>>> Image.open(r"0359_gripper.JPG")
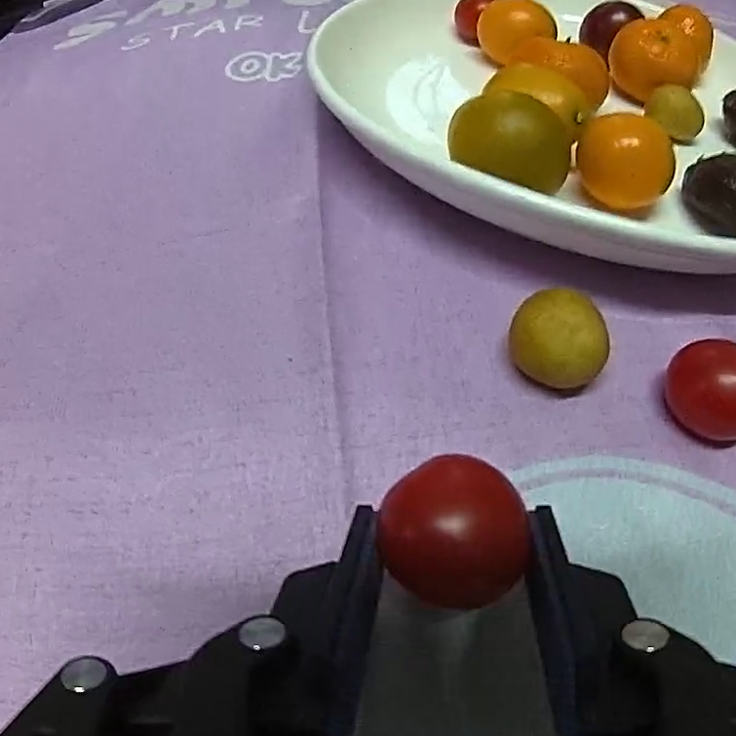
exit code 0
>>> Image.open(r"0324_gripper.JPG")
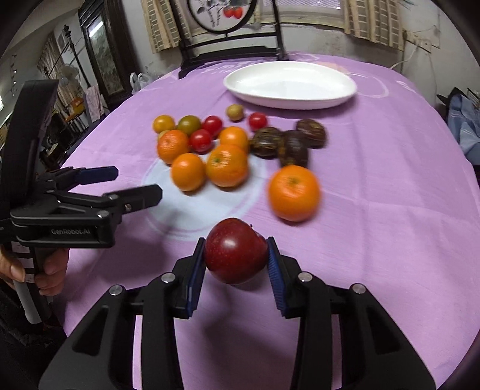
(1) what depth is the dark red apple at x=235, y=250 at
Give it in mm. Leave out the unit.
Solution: 94
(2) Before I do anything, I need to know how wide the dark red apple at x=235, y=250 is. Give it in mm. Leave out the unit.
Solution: 36
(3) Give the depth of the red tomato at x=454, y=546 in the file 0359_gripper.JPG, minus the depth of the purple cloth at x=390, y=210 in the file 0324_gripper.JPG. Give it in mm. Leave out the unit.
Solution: -30
